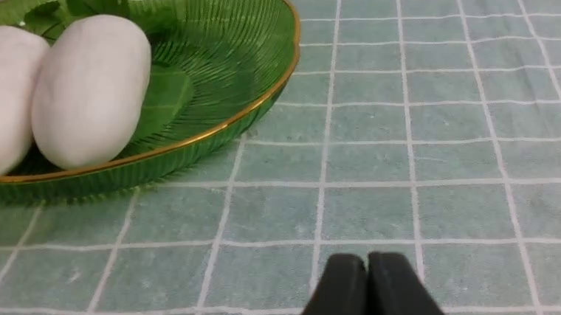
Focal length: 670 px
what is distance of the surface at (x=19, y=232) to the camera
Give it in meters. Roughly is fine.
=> 0.36m.
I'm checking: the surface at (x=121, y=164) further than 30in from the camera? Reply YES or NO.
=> NO.
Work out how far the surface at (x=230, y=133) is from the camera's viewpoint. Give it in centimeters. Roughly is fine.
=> 36cm.
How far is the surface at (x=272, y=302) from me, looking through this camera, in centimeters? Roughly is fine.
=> 30cm.
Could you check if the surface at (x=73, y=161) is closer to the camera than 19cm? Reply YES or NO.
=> NO.
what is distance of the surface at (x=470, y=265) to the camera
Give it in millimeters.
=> 307mm.
